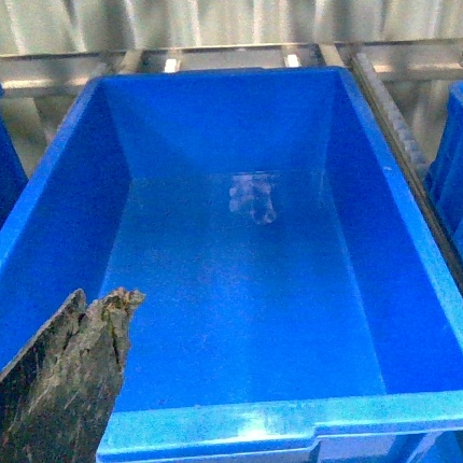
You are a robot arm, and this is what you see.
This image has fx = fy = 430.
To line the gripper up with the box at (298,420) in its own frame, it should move 0.1in to the right and 5.8in down.
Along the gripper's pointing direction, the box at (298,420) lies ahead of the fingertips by 2.7in.
